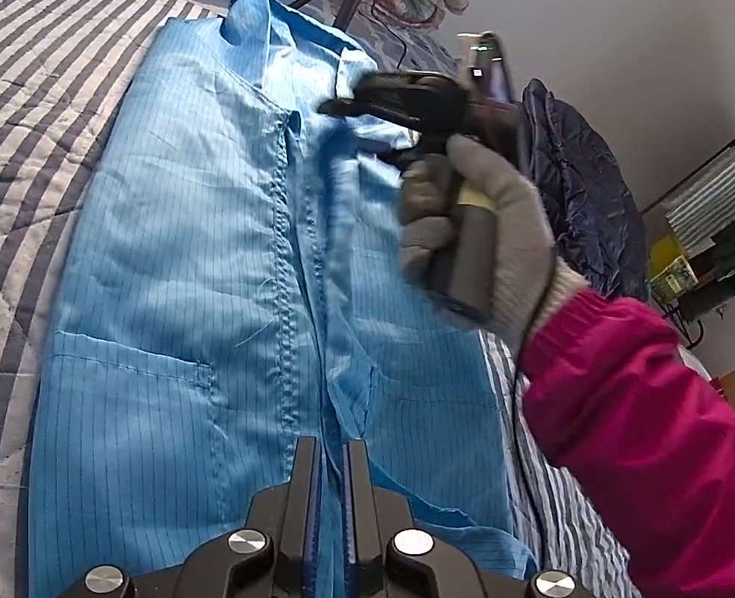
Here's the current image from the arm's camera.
Along the optical axis, the surface at <556, 1> lies beyond the coat @ <180, 328> by 1.198 m.
Checking the surface at <186, 137> against the surface at <400, 506>, the farther from the camera turns out to be the surface at <186, 137>.
The surface at <400, 506> lies at a distance from the coat @ <180, 328> of about 0.170 m.
